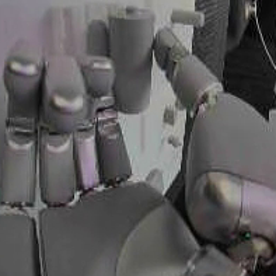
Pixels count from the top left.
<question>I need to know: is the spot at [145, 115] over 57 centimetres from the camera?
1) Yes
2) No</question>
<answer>2</answer>
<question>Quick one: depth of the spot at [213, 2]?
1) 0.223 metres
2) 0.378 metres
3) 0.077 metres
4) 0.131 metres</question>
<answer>2</answer>
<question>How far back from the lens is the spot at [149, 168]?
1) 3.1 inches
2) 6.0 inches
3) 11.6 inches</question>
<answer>3</answer>
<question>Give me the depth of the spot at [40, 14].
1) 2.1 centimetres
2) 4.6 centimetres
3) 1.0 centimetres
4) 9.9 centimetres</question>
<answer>4</answer>
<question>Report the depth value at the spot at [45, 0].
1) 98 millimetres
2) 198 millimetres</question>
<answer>1</answer>
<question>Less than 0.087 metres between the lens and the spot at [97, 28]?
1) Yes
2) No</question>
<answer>2</answer>
